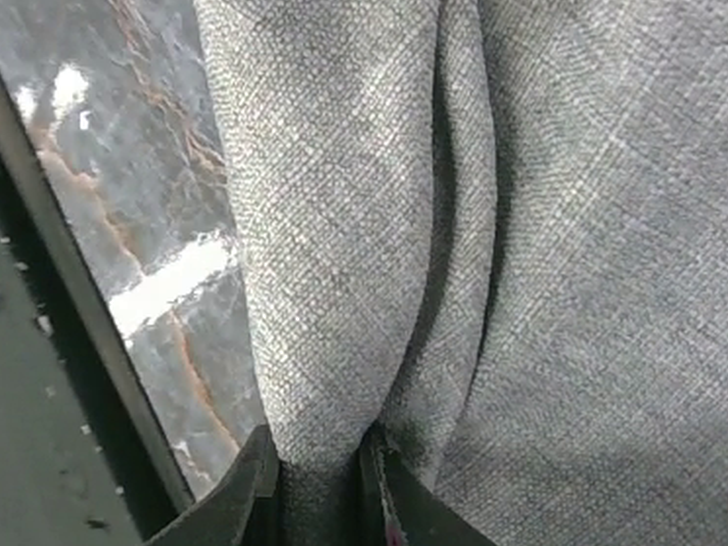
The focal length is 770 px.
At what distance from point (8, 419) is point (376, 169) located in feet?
0.489

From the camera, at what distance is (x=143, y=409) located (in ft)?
0.621

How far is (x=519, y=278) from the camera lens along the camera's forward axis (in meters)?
0.130

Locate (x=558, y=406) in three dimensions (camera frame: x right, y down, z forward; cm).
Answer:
(3.4, 2.4, 13.5)

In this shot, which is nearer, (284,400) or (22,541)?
(284,400)

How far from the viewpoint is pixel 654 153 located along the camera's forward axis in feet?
0.403

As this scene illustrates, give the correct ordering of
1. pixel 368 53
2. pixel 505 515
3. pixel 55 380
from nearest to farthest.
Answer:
pixel 368 53 → pixel 505 515 → pixel 55 380

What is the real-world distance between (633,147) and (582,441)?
0.050 metres

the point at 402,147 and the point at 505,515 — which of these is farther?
the point at 505,515

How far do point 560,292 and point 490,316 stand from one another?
0.50 inches

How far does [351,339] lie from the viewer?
12.3 centimetres

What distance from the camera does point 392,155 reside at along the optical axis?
0.120m

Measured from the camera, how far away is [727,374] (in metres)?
0.122

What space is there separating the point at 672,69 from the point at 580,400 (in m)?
0.055

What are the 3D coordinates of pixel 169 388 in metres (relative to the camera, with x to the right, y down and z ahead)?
(-0.047, 0.028, 0.180)

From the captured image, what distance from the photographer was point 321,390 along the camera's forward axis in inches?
4.85

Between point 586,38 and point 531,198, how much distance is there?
1.03 inches

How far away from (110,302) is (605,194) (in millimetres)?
119

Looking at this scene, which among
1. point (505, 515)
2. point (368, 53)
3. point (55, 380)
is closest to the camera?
point (368, 53)

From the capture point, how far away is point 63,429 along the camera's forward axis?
20.1cm

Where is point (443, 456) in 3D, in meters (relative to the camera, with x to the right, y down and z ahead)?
(0.015, 0.036, 0.146)

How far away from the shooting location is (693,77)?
0.390 feet

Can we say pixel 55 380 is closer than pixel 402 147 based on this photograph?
No
